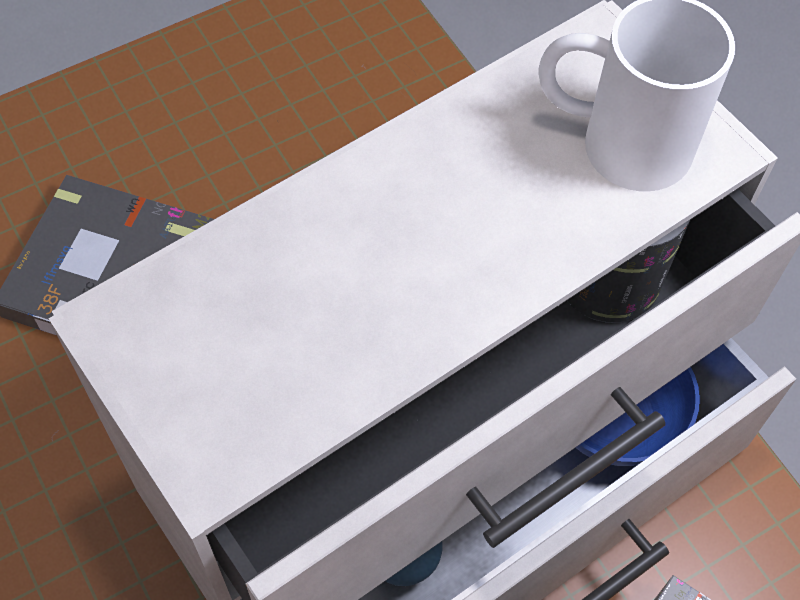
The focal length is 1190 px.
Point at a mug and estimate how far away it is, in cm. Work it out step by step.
Position in the image: (639, 109)
Endpoints: (587, 130), (731, 33)
Size in the image = sqrt((731 - 587)^2 + (130 - 33)^2) = 174 px
Physical size ≈ 10.4 cm
Depth = focal length * physical size / size in the image = 1190 * 10.4 / 174 = 71.1 cm
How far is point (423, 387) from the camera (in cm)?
66.4
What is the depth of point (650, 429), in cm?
72.8
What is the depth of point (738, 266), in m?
0.716
